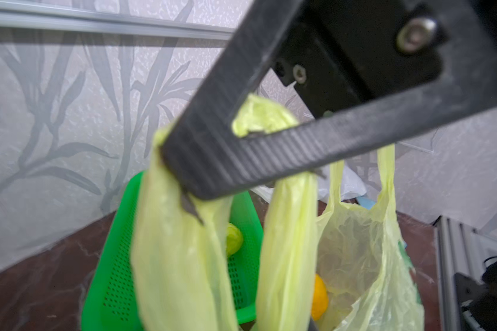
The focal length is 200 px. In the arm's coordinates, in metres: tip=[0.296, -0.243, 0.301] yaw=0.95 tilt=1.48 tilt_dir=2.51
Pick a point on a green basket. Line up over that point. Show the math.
Green basket: pixel (112, 327)
Spot straight below the gripper: (252, 288)
Error right in the image ≈ -0.174 m
Error up in the image ≈ 0.071 m (measured in the arm's xy plane; from this camera angle, the point appears below the landing spot)
Image right, in the arm's axes = (cos(yaw), sin(yaw)) = (cos(0.95), sin(0.95)) = (0.582, 0.813)
Image up, in the arm's axes = (-sin(yaw), cos(yaw)) = (-0.813, 0.582)
Move = error right × image right + error up × image up = -0.174 × (0.582, 0.813) + 0.071 × (-0.813, 0.582) = (-0.159, -0.100) m
Target = tip + move = (0.296, -0.243) + (-0.159, -0.100) = (0.137, -0.343) m
Distance to move = √((-0.159)² + (-0.100)²) = 0.188 m
Lined up before moving (within 0.02 m)? 0.188 ≥ 0.02, so no
